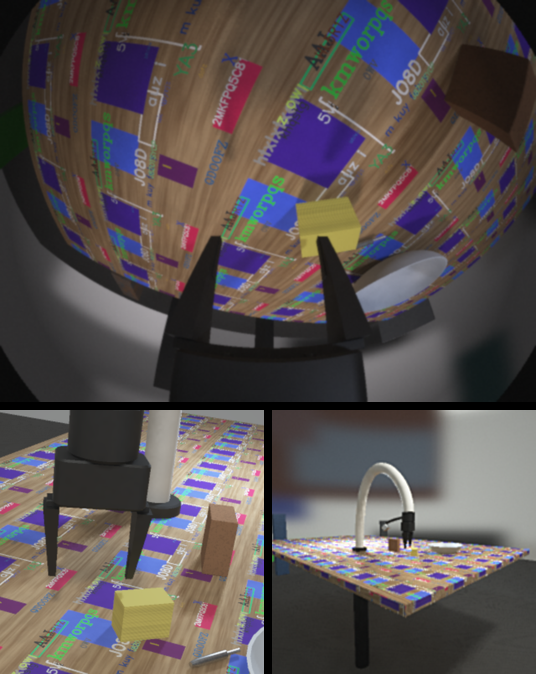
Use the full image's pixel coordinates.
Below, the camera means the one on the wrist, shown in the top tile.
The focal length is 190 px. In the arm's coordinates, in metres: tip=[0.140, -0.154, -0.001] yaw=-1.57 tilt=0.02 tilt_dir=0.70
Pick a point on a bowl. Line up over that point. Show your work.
Bowl: pixel (398, 280)
Spot straight below the gripper: (270, 195)
Error right in the image ≈ 0.251 m
Error up in the image ≈ -0.192 m
Image right, in the arm's axes = (cos(yaw), sin(yaw)) = (cos(-1.57), sin(-1.57)) = (0.001, -1.000)
Image up, in the arm's axes = (-sin(yaw), cos(yaw)) = (1.000, 0.001)
Move = error right × image right + error up × image up = 0.251 × (0.001, -1.000) + (-0.192) × (1.000, 0.001) = (-0.192, -0.251) m
Goal = tip + move = (0.140, -0.154) + (-0.192, -0.251) = (-0.052, -0.405) m
Distance to move = √((-0.192)² + (-0.251)²) = 0.316 m
Lined up before moving (within 0.02 m)? 0.316 ≥ 0.02, so no
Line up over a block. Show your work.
Block: pixel (327, 223)
Spot straight below the gripper: (270, 195)
Error right in the image ≈ 0.048 m
Error up in the image ≈ -0.004 m
Image right, in the arm's axes = (cos(yaw), sin(yaw)) = (cos(-1.57), sin(-1.57)) = (0.001, -1.000)
Image up, in the arm's axes = (-sin(yaw), cos(yaw)) = (1.000, 0.001)
Move = error right × image right + error up × image up = 0.048 × (0.001, -1.000) + (-0.004) × (1.000, 0.001) = (-0.004, -0.048) m
Goal = tip + move = (0.140, -0.154) + (-0.004, -0.048) = (0.136, -0.202) m
Distance to move = √((-0.004)² + (-0.048)²) = 0.048 m
Lined up before moving (within 0.02 m)? 0.048 ≥ 0.02, so no
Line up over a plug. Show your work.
Plug: pixel (368, 242)
Spot straight below the gripper: (270, 195)
Error right in the image ≈ 0.119 m
Error up in the image ≈ -0.062 m
Image right, in the arm's axes = (cos(yaw), sin(yaw)) = (cos(-1.57), sin(-1.57)) = (0.001, -1.000)
Image up, in the arm's axes = (-sin(yaw), cos(yaw)) = (1.000, 0.001)
Move = error right × image right + error up × image up = 0.119 × (0.001, -1.000) + (-0.062) × (1.000, 0.001) = (-0.062, -0.119) m
Goal = tip + move = (0.140, -0.154) + (-0.062, -0.119) = (0.078, -0.273) m
Distance to move = √((-0.062)² + (-0.119)²) = 0.134 m
Lined up before moving (within 0.02 m)? 0.134 ≥ 0.02, so no
